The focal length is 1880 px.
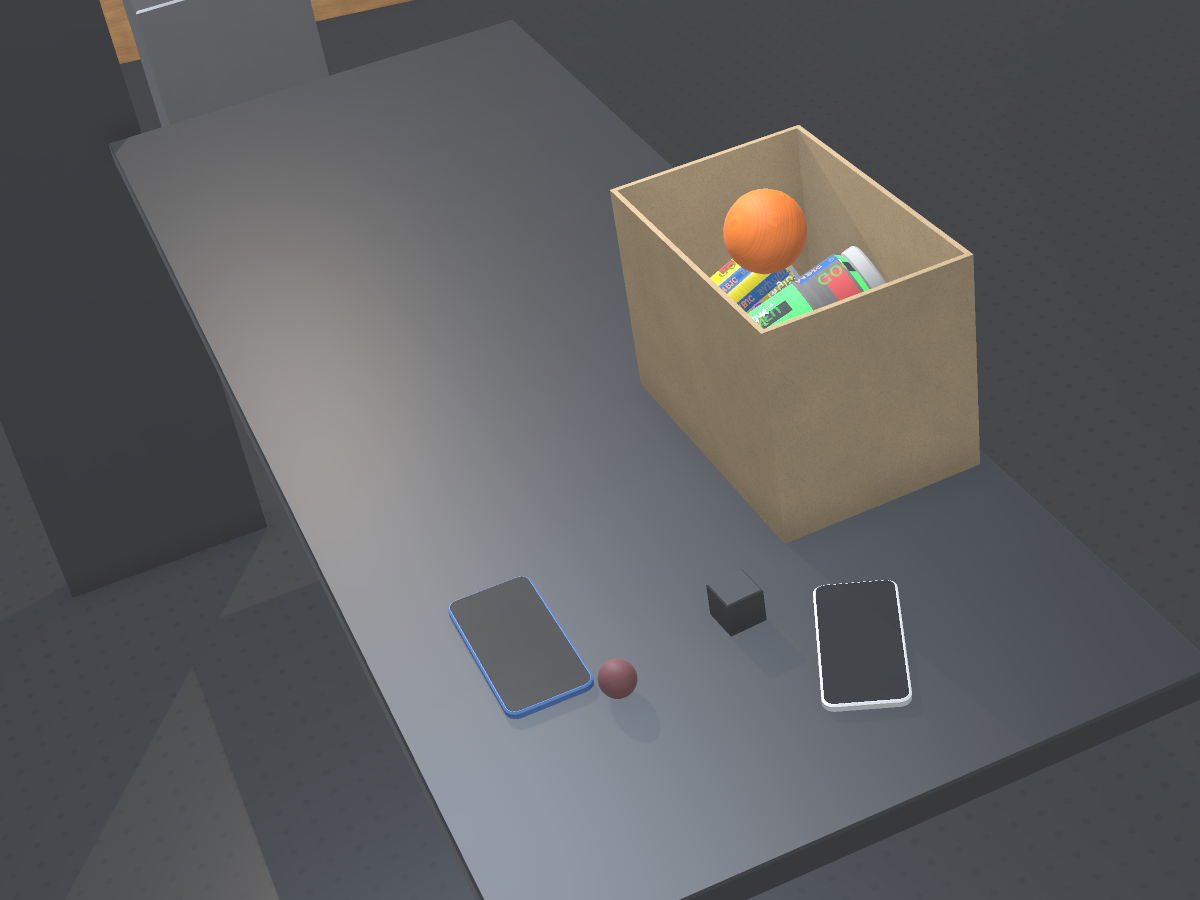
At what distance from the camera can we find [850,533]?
64.64 inches

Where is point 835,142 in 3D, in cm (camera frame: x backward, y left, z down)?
(-371.7, -46.5, -60.8)

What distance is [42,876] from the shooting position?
2.43 metres

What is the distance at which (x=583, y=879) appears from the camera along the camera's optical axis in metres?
1.37

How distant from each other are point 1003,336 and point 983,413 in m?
0.22

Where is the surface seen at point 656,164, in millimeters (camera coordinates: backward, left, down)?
(-2243, -67, -340)

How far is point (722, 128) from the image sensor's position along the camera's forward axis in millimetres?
3835

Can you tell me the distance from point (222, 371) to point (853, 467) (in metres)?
0.74

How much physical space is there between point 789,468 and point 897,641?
18.2cm

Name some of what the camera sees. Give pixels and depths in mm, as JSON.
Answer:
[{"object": "phone", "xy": [861, 646], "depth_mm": 1513}, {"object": "ball", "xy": [617, 678], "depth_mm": 1497}]

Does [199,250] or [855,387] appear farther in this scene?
[199,250]

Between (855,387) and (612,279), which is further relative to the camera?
(612,279)

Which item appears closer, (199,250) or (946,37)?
(199,250)

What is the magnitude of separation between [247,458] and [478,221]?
107.1 cm

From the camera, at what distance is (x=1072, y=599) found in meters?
1.53

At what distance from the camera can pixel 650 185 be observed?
1.76 m

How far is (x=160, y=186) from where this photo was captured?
7.838 feet

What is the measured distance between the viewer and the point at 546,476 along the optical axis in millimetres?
1773
